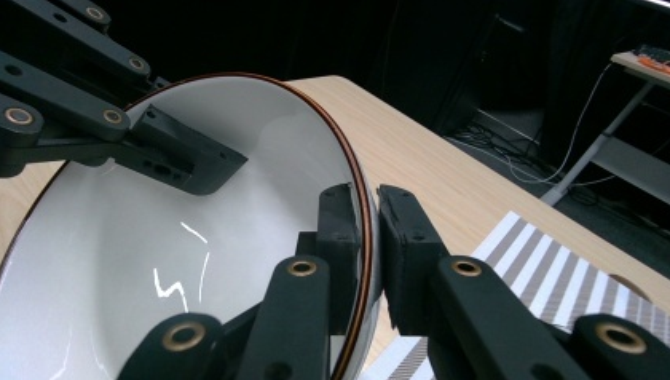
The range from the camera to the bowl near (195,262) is 16.3cm.
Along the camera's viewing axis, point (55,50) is 11.7cm out.
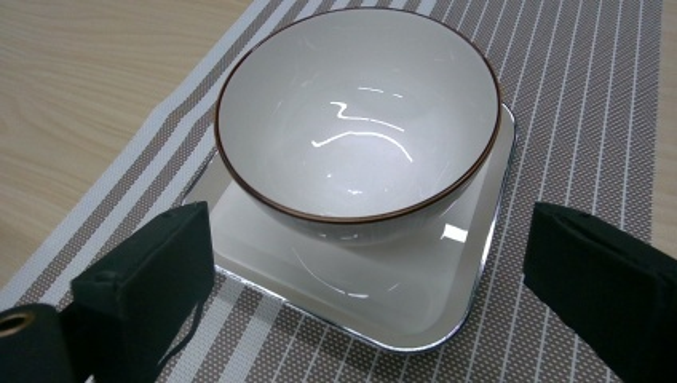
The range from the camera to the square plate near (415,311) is 16.1cm.
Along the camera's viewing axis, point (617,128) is 20.0cm out.
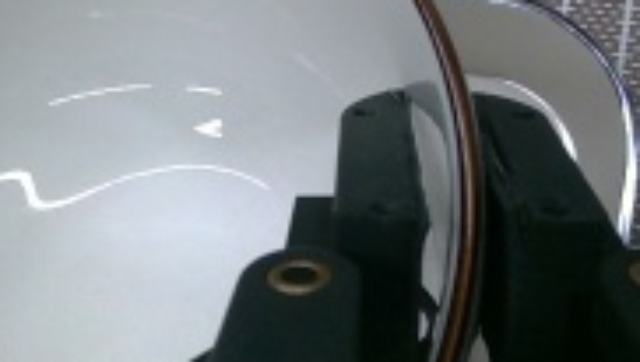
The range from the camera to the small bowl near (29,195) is 16.6cm.
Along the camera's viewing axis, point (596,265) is 7.1cm out.
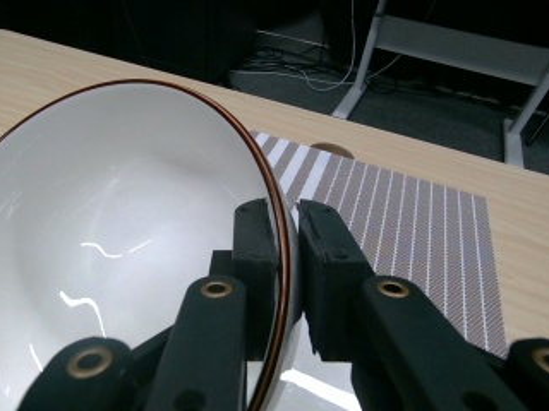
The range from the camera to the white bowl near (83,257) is 15.0cm.
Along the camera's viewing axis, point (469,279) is 28.7cm out.
